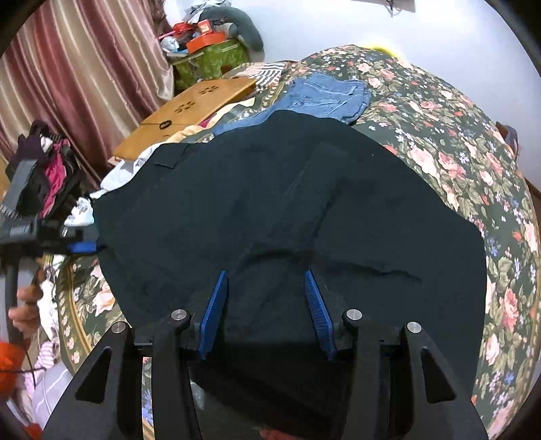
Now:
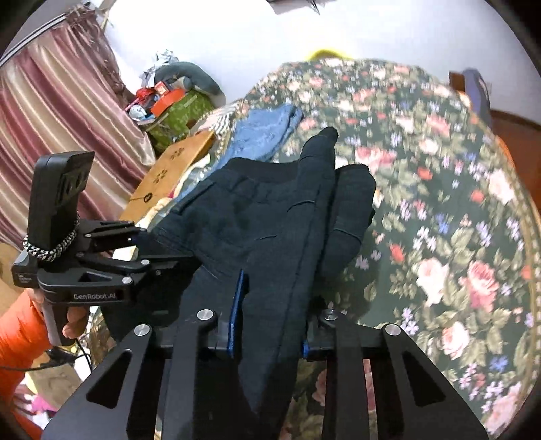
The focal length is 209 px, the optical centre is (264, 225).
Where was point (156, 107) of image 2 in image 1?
[193, 42]
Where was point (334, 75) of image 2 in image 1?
[404, 75]
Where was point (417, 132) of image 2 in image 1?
[479, 161]
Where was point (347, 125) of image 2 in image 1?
[424, 125]
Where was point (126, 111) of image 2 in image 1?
[158, 39]
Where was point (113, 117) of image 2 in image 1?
[143, 42]
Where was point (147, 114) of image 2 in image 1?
[180, 48]
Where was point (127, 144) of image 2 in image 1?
[149, 72]
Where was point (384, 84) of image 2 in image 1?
[451, 106]
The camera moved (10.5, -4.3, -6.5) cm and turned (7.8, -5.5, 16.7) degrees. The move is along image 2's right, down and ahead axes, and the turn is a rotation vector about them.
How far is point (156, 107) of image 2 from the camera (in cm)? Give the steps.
Match in image 1: (193, 42)
Lens distortion: too large to triangulate
Depth ≈ 122.5 cm
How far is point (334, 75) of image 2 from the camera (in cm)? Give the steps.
Match in image 1: (404, 75)
Lens distortion: too large to triangulate
Depth ≈ 48.4 cm
